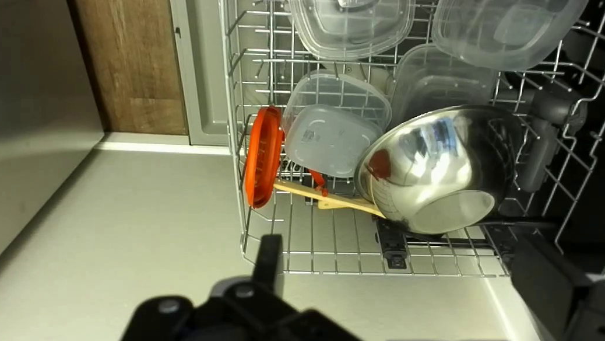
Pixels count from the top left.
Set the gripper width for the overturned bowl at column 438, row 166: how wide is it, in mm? Somewhere near 258 millimetres.
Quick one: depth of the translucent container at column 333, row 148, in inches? Somewhere near 26.6 inches.
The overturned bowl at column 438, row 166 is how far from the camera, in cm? Its depth is about 64.0 centimetres.
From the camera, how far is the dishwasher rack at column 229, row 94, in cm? 55.6 centimetres.
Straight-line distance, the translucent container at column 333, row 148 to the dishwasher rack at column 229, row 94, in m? Roughly 0.190 metres in a straight line.
